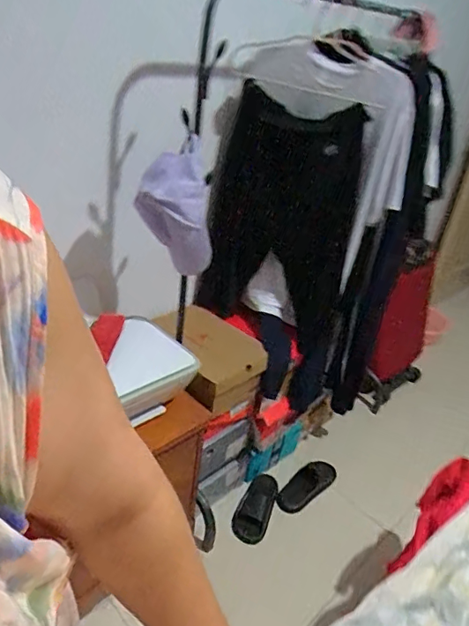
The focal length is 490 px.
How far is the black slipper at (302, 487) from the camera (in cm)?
168.8
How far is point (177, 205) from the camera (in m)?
1.036
